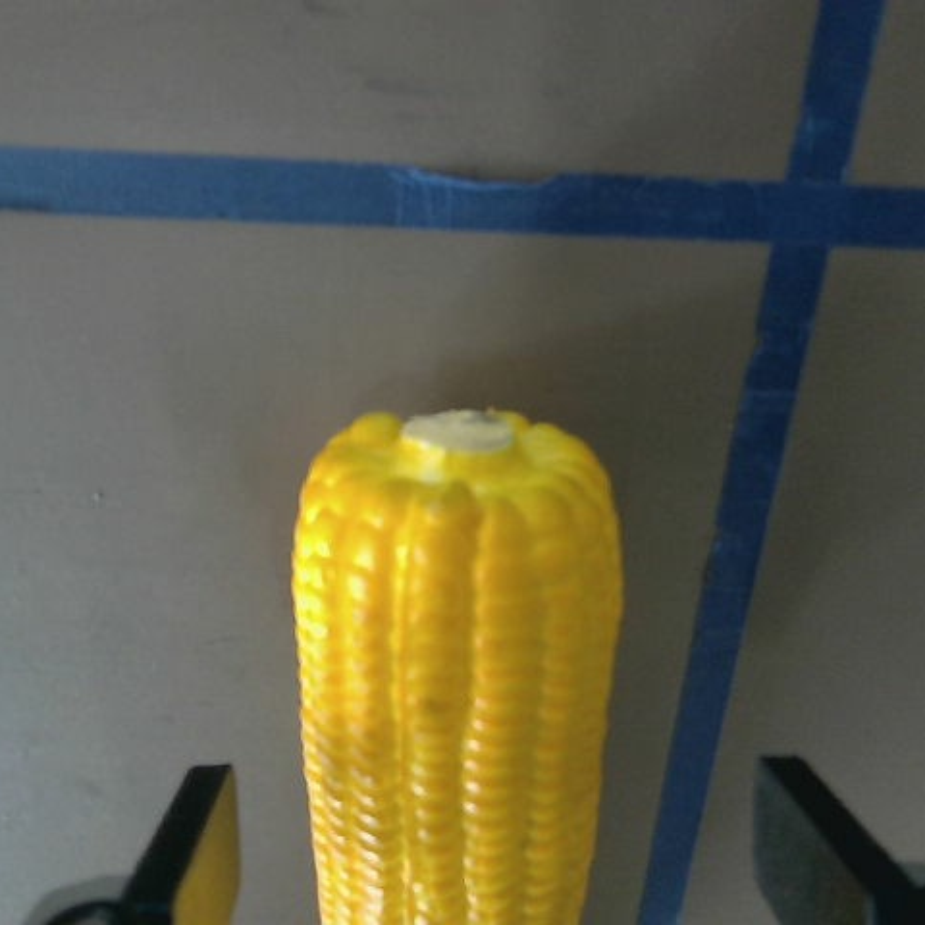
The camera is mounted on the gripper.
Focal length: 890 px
The corn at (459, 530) is at a depth of 11.6cm.
Depth aside, aligning with the corn needs a move of 0.7cm to the left and 5.4cm up.
